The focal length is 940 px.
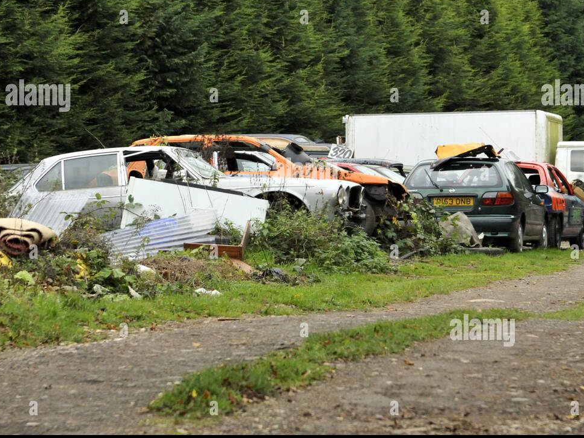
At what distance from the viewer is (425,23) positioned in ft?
161

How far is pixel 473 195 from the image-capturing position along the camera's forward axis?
1681 cm

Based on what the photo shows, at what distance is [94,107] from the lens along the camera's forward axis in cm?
2673

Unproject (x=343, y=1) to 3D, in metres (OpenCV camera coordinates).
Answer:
(2.33, -9.78, 42.24)

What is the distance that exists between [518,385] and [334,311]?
3.94 metres

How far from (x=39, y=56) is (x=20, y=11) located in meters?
1.23

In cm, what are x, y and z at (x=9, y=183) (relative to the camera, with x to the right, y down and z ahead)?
(-344, -43, 1152)

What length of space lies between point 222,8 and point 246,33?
1.88 metres

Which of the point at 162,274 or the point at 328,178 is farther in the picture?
the point at 328,178

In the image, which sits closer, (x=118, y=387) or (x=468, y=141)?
(x=118, y=387)

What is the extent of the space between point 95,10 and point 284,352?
22.4m

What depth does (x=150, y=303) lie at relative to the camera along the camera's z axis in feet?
30.9

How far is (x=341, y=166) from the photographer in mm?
20221

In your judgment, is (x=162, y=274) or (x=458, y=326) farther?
(x=162, y=274)

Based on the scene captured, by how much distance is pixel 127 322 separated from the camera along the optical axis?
8.67 m

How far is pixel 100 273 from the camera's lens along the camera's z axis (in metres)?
10.1

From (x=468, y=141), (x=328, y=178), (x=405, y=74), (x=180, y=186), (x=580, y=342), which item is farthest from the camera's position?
(x=405, y=74)

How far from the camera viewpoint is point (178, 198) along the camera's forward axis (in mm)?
13121

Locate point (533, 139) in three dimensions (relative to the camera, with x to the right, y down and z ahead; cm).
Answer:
(701, -230, 2731)

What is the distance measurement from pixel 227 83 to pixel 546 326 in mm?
24154

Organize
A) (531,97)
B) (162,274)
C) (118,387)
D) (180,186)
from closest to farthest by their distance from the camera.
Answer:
(118,387)
(162,274)
(180,186)
(531,97)

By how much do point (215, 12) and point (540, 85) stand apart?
103 feet

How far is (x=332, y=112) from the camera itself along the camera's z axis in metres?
38.0
